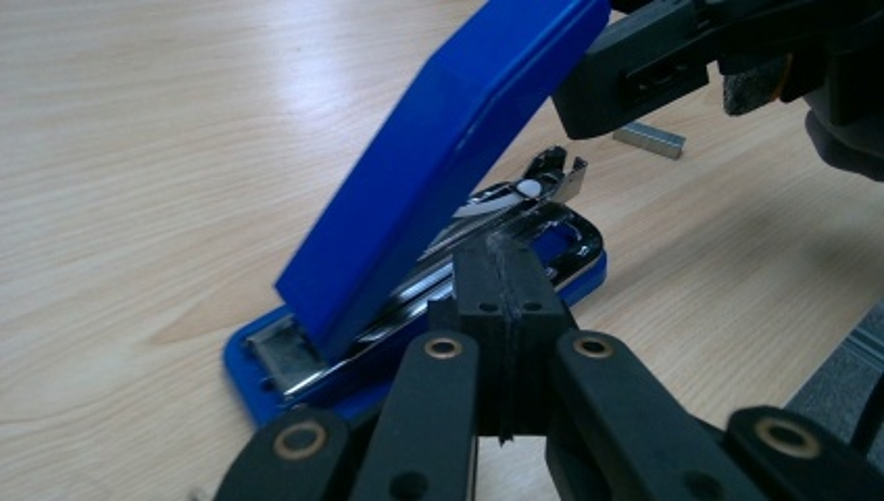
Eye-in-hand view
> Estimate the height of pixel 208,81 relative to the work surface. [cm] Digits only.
0.0
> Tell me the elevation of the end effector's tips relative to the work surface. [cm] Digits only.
4.6
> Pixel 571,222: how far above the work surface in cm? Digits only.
2.0
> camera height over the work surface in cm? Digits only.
12.3
